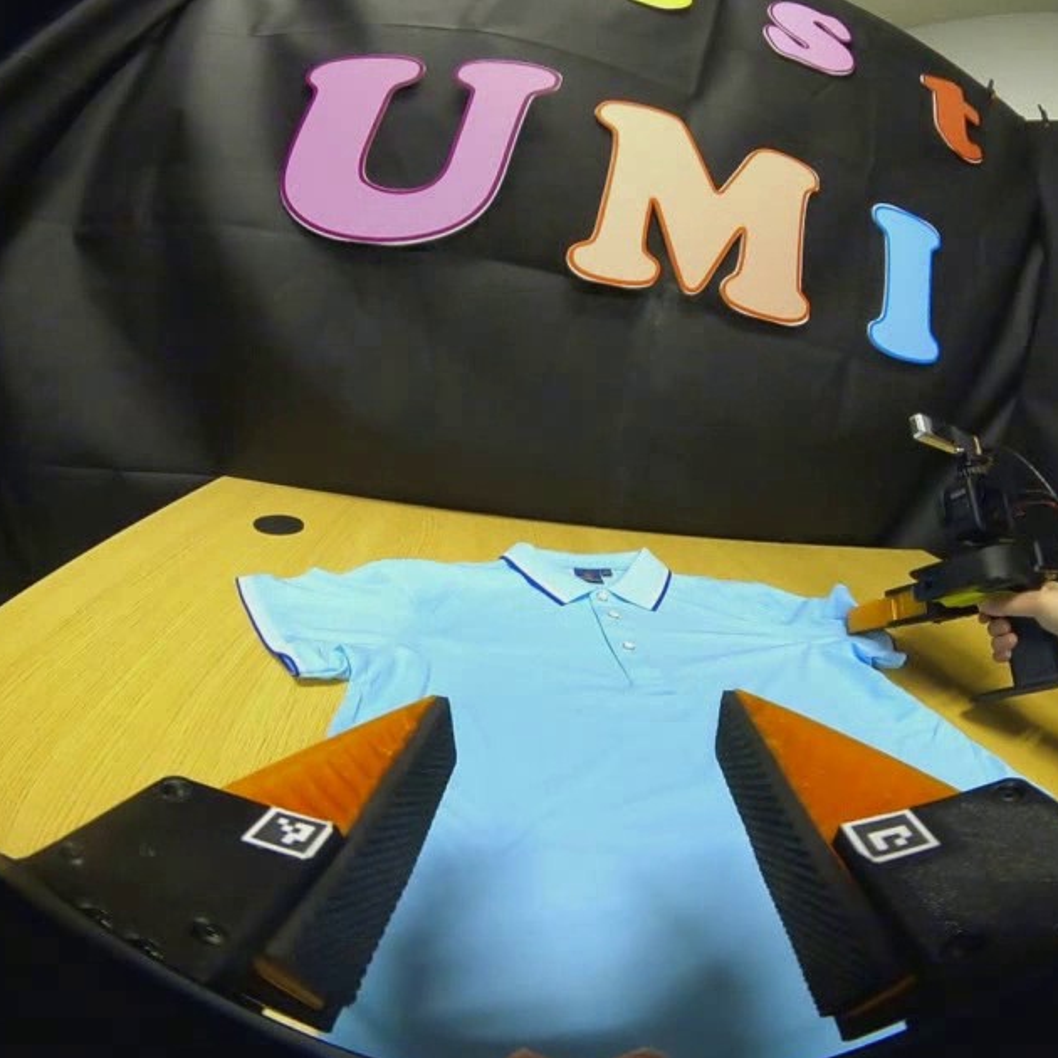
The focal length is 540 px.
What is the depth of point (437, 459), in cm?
62.0
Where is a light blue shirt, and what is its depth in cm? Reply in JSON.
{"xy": [600, 640], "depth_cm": 38.4}
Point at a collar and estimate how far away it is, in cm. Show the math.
Pixel: (637, 581)
Edges: (517, 570), (669, 581)
Size in the image = √((669 - 517)² + (581 - 570)²) = 152 px
Real size ≈ 14.4 cm
Depth = focal length × real size / size in the image = 540 × 14.4 / 152 = 51.2 cm
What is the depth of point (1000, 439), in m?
0.73
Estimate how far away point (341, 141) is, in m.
0.46
